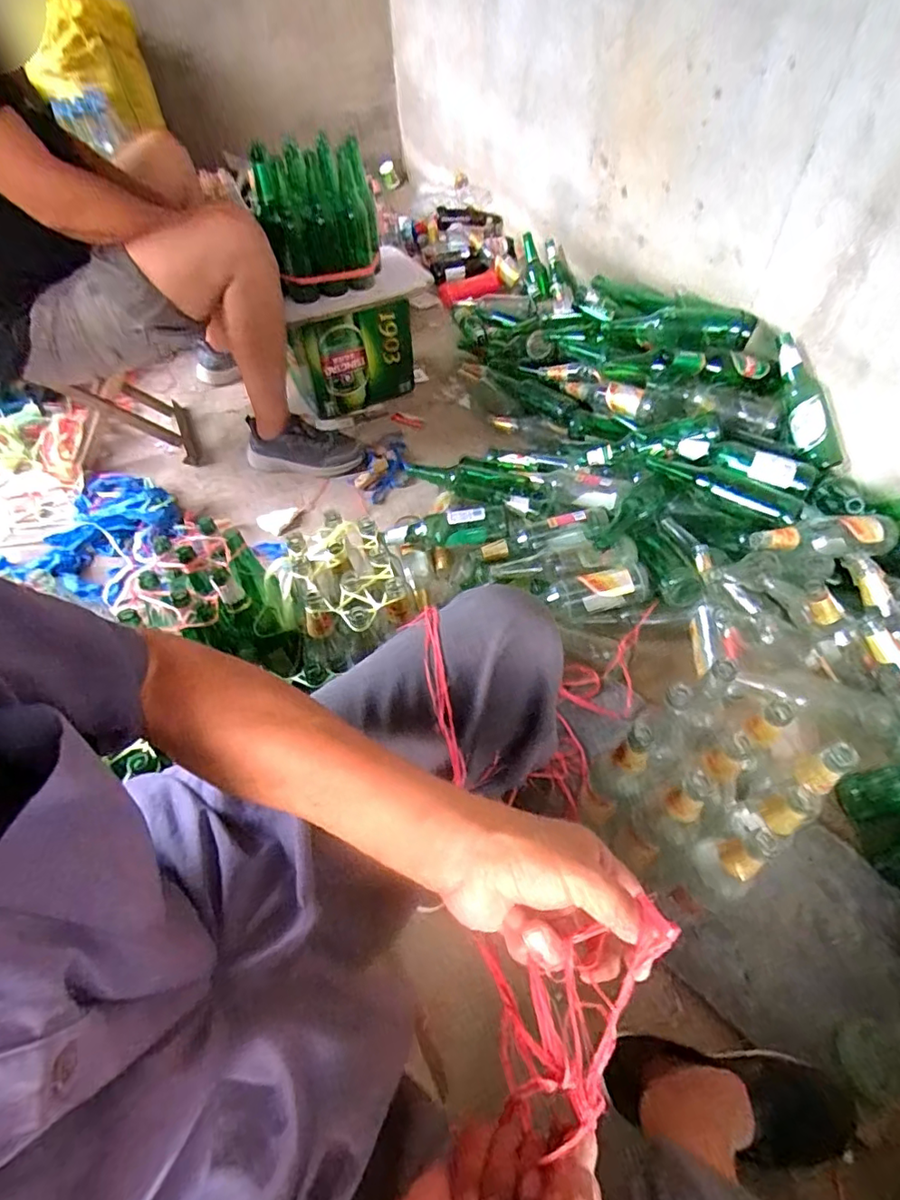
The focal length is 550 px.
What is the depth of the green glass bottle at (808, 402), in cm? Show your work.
Edges: (784, 333), (823, 470)
Real span ≈ 26.4 cm
Span in the image = √((823 − 784)² + (470 − 333)²) = 142 px
Depth = focal length × real span / span in the image = 550 × 26.4 / 142 = 102.3 cm
